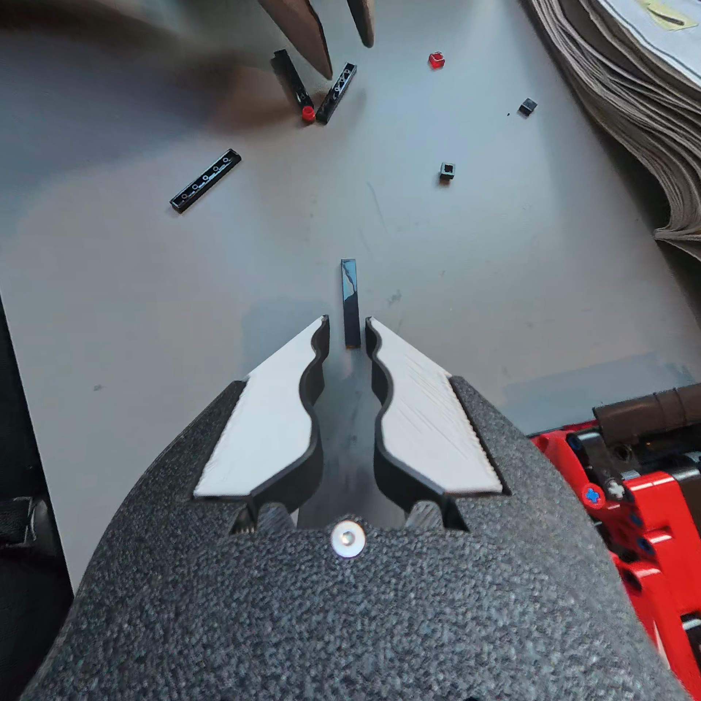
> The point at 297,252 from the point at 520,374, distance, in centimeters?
13.6
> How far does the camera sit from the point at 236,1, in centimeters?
20.0
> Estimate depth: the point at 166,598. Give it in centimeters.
4.4
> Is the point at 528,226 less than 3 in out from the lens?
nope
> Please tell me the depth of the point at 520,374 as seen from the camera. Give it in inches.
6.1
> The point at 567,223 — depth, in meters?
0.175
